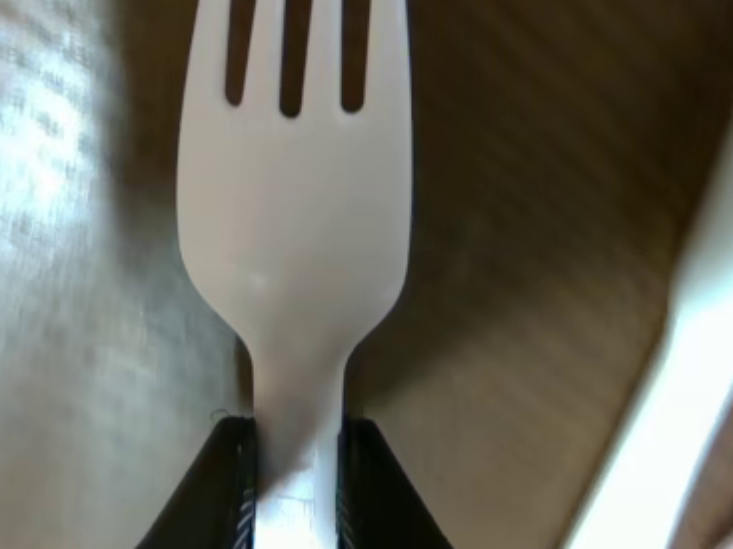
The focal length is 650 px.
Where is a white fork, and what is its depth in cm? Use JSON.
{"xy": [294, 184], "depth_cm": 7.9}
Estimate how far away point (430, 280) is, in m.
0.092
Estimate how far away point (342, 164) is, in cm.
7.8
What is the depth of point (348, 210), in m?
0.080
